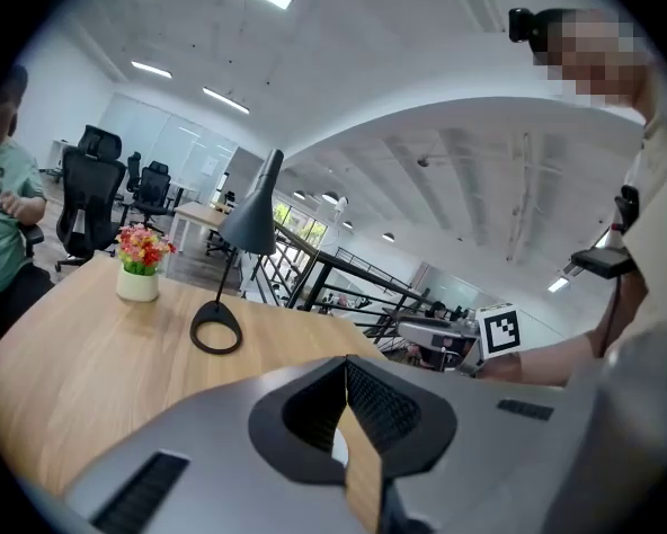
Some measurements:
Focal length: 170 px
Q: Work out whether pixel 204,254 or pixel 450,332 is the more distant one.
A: pixel 204,254
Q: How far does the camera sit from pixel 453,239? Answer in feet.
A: 16.0 feet
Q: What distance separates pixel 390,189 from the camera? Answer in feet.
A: 14.5 feet
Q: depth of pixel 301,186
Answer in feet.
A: 20.6 feet
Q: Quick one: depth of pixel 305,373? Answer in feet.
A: 0.3 feet
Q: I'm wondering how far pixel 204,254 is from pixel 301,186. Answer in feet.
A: 16.1 feet
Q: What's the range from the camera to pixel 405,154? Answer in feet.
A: 9.5 feet
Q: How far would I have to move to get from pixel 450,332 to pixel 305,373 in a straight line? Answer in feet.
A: 0.8 feet
